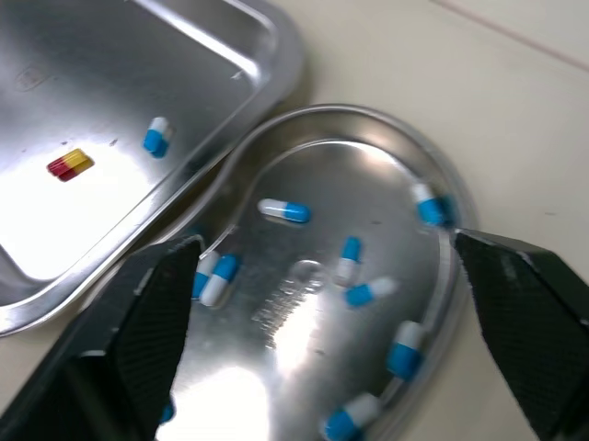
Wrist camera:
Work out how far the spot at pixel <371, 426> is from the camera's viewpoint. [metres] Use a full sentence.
The camera is separated from the spot at pixel <371, 426> by 0.120 metres.
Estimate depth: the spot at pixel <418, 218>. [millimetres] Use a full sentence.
From where the picture was taken, the spot at pixel <418, 218> is about 152 millimetres away.
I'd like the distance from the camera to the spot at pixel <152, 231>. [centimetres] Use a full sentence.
The distance between the lens and the spot at pixel <152, 231> is 14.7 centimetres.
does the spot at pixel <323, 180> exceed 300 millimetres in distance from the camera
nope
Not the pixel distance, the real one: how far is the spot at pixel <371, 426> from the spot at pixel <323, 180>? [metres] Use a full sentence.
The estimated distance from the spot at pixel <323, 180> to the spot at pixel <371, 426> is 0.100 metres.
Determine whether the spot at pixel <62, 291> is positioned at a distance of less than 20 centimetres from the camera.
yep
